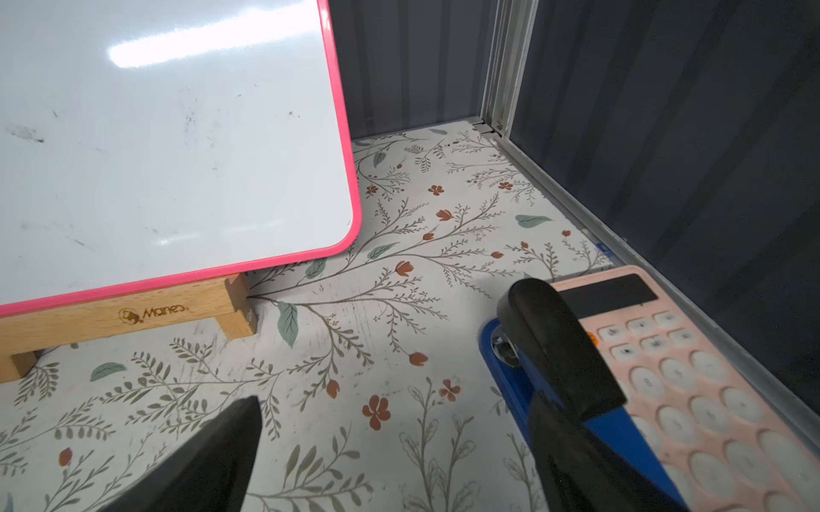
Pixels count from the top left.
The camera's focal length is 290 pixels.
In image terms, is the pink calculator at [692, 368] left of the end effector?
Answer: No.
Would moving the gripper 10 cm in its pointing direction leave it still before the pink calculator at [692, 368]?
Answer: No.
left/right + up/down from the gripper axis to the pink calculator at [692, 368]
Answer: 16.7 cm to the right, 4.2 cm down.
